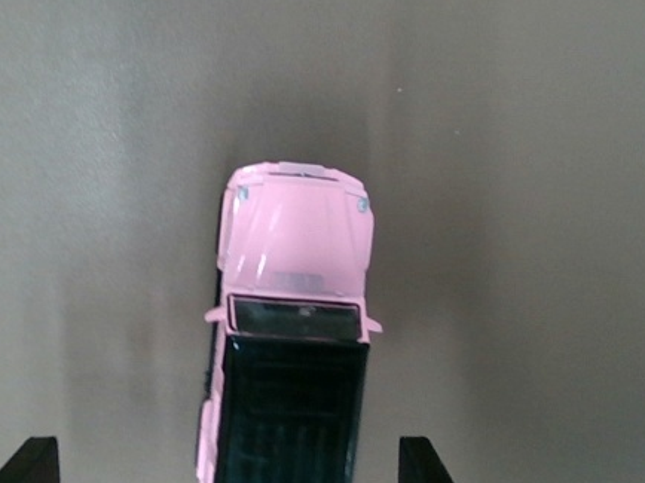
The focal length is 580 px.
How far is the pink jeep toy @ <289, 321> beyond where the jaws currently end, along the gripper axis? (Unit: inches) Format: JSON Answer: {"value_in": 0.6}
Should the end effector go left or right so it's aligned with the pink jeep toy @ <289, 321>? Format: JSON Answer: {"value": "right"}
